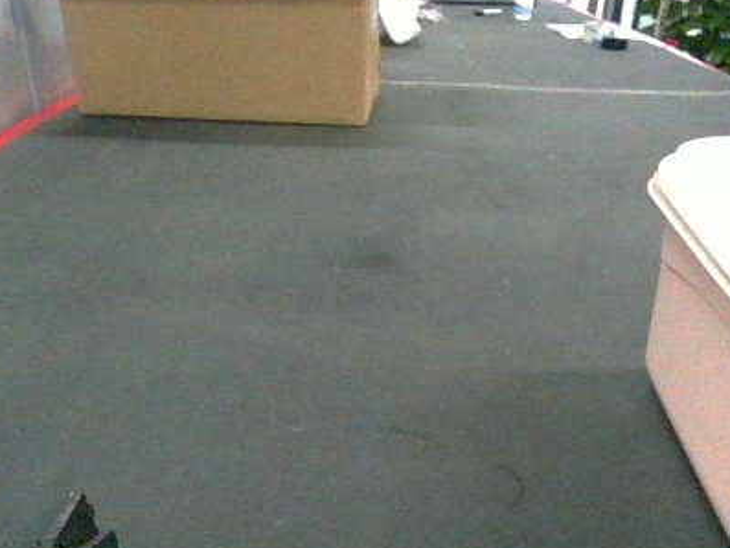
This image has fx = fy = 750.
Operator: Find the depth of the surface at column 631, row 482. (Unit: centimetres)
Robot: ~43.0 centimetres.
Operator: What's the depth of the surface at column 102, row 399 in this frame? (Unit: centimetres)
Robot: ~50.2 centimetres.
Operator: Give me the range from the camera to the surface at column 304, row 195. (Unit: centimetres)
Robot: ~89.1 centimetres.
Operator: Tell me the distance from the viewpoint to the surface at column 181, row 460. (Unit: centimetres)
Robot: ~44.4 centimetres.
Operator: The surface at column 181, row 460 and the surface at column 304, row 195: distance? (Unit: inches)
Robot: ~19.4 inches.
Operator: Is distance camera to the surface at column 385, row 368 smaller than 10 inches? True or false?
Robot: False.
